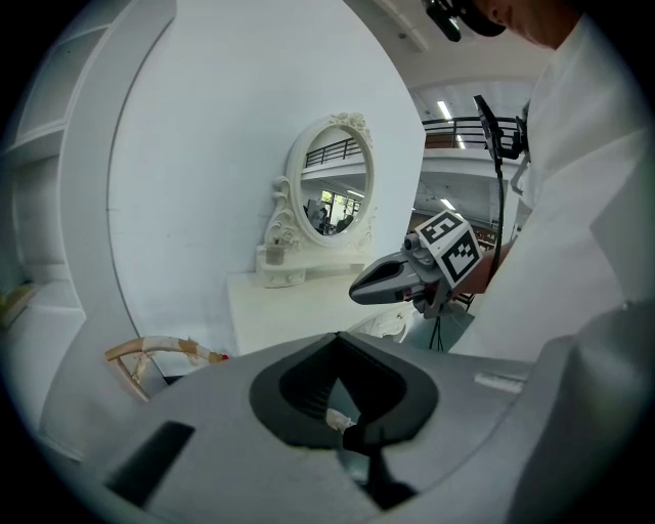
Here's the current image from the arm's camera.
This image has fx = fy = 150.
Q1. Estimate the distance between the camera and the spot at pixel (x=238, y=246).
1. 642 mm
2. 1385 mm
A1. 1.

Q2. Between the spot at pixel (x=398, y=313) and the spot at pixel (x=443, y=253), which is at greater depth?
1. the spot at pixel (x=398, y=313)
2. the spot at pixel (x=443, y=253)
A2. 1.

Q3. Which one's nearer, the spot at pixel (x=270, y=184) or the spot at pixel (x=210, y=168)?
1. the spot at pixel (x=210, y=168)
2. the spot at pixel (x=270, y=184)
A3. 1.

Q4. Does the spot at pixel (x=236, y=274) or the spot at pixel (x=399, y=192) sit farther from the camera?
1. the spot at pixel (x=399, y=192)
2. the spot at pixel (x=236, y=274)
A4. 1.

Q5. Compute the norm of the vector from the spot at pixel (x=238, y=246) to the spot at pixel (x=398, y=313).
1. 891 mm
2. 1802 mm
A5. 1.

